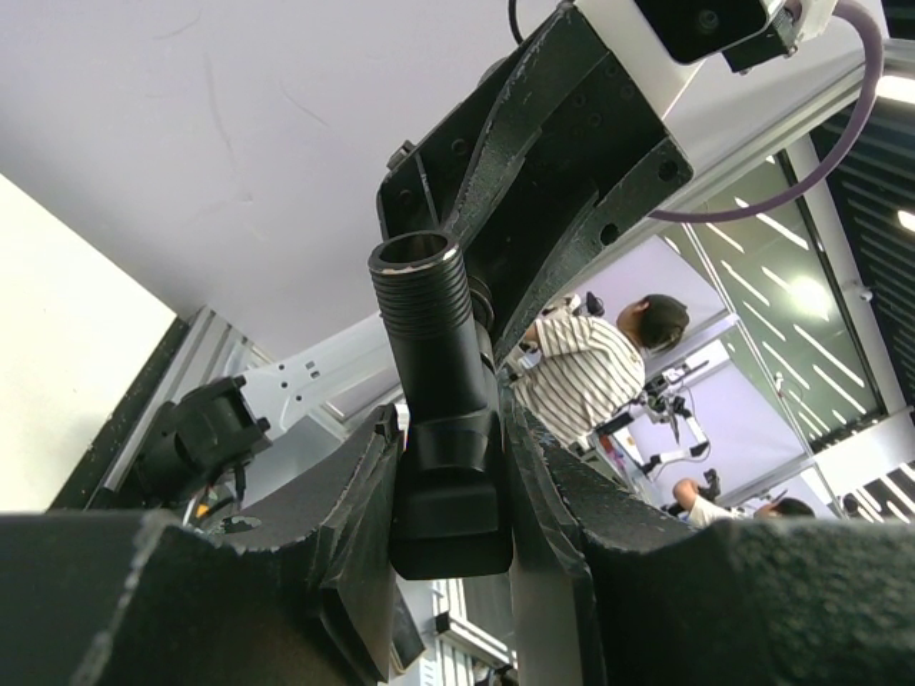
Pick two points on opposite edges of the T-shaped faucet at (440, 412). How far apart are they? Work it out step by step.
Real size ≈ 7.8 cm
Edge pixels: (427, 230), (452, 576)
Apparent size = sqrt((452 - 427)^2 + (576 - 230)^2) = 347 px
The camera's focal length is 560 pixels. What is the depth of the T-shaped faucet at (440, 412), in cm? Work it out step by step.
Distance = focal length * real size / apparent size = 560 * 7.8 / 347 = 12.6 cm
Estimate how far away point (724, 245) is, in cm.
408.2
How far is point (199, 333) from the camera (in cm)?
76.7
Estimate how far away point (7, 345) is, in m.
0.522
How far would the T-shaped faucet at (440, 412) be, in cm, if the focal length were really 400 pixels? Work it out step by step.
Distance = focal length * real size / apparent size = 400 * 7.8 / 347 = 9.0 cm
